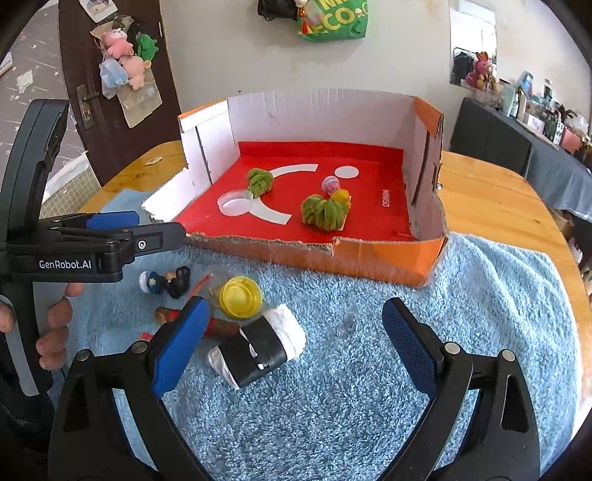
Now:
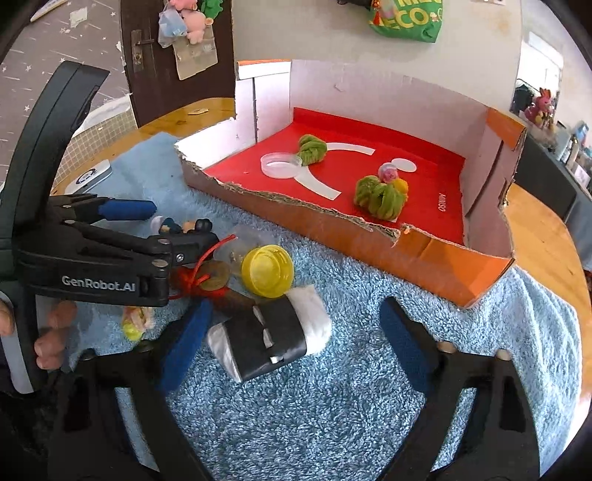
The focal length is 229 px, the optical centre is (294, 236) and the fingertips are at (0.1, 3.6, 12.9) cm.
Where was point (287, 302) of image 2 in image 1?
[263, 320]
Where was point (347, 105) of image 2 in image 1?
[285, 129]
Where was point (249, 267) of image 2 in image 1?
[225, 298]
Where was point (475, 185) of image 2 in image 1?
[414, 174]
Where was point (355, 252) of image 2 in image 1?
[310, 265]
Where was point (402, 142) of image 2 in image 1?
[342, 151]
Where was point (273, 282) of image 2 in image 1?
[247, 306]
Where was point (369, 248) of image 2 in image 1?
[320, 259]
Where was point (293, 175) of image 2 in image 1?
[248, 209]
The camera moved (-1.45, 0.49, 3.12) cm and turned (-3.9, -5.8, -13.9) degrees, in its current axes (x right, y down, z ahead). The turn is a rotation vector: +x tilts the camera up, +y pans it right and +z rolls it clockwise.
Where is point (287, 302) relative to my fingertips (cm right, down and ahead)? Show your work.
In image 1: (263, 320)
Lens distortion: too large to triangulate
Estimated depth ≈ 11.3 cm
Right of the camera ≈ -0.4 cm
Down from the camera ≈ 3.4 cm
From the fingertips = (right, down, depth) - fingertips = (-0.4, 3.4, 11.3) - (0.1, 3.6, 12.9) = (-0.5, -0.2, -1.6) cm
Would closing now pinch that exact spot? yes
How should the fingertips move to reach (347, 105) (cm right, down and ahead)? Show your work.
In image 1: (285, 129)
Lens distortion: too large to triangulate
Estimated depth ≈ 27.1 cm
Right of the camera ≈ 7.2 cm
Down from the camera ≈ -17.9 cm
From the fingertips = (right, down, depth) - fingertips = (7.2, -17.9, 27.1) - (0.1, 3.6, 12.9) = (7.1, -21.5, 14.2) cm
Would closing now pinch that exact spot? no
